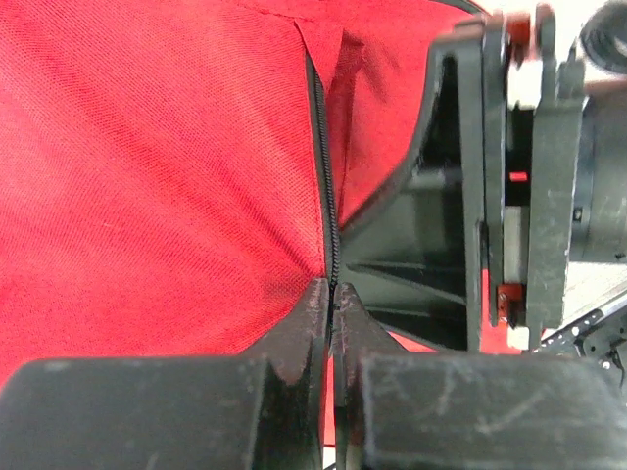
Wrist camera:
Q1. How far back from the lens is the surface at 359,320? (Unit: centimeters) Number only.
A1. 10.0

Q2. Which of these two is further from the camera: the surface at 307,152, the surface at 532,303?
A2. surface at 307,152

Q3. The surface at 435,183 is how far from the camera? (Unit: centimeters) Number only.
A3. 12.0

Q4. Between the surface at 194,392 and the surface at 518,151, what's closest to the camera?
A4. surface at 194,392

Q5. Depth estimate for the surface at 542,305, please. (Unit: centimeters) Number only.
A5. 11.7

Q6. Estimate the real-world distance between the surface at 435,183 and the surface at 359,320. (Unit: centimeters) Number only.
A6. 4.7

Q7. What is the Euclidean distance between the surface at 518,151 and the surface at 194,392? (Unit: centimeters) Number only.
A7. 10.1

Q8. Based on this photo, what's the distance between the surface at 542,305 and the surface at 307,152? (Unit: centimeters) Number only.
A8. 8.8

